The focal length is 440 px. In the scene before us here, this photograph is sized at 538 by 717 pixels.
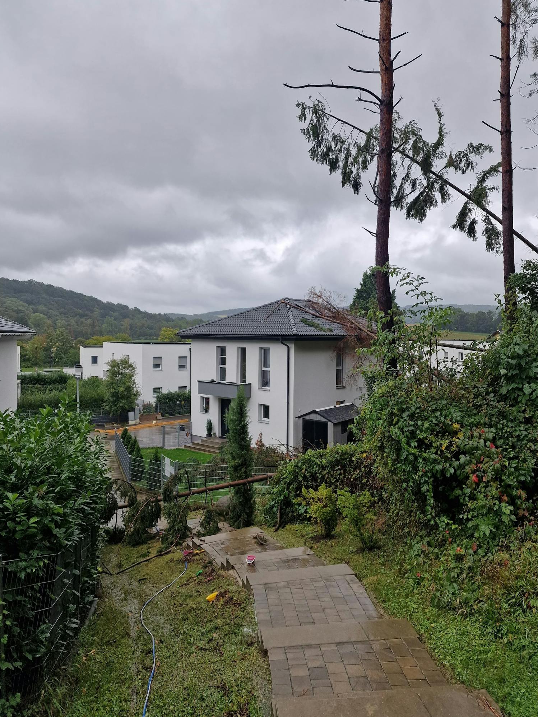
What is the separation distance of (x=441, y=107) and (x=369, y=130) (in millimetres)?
2054

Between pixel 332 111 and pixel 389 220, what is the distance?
9.18 feet

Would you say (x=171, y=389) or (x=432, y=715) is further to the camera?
(x=171, y=389)

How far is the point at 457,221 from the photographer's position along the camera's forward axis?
428 inches

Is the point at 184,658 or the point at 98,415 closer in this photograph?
the point at 184,658

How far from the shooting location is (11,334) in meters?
14.7

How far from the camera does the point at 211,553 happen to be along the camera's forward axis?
6935 millimetres

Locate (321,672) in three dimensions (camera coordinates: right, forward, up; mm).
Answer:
(423, 3557, -2526)

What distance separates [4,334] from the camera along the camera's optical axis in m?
14.5

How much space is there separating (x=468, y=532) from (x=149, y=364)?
115 feet

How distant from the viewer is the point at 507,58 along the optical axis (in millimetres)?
9535

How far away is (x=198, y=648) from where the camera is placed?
425cm

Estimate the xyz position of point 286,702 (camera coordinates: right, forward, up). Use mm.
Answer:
(126, 3145, -2446)

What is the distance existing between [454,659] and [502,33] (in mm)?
11978

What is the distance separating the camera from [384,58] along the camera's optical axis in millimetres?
8356

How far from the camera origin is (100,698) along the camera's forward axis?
11.6 ft

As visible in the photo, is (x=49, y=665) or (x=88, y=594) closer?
(x=49, y=665)

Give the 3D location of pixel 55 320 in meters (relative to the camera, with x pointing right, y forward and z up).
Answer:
(-38.71, 80.52, 6.85)

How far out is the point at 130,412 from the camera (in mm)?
33174

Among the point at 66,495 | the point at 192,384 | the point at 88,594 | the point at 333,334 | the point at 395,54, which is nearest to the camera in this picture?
the point at 66,495

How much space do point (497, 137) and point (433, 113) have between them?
5.49ft

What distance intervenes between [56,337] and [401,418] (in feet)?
231

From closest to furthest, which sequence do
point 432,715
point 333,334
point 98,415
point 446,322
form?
1. point 432,715
2. point 446,322
3. point 333,334
4. point 98,415
